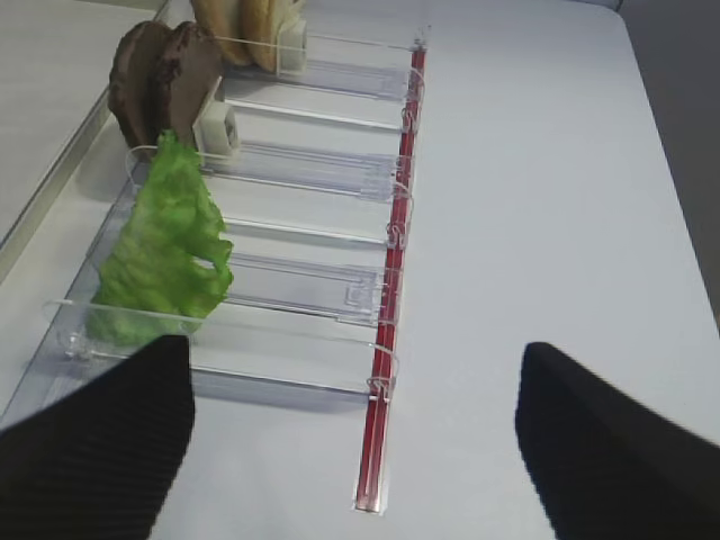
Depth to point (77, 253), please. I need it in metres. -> Approximately 0.343 metres.
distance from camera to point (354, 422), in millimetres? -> About 289 millimetres.
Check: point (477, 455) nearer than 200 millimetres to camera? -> nope
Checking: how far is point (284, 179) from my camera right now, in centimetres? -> Roughly 39.2 centimetres.
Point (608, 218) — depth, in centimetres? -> Estimated at 38.9 centimetres.
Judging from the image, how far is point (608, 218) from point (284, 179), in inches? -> The distance is about 9.1 inches.
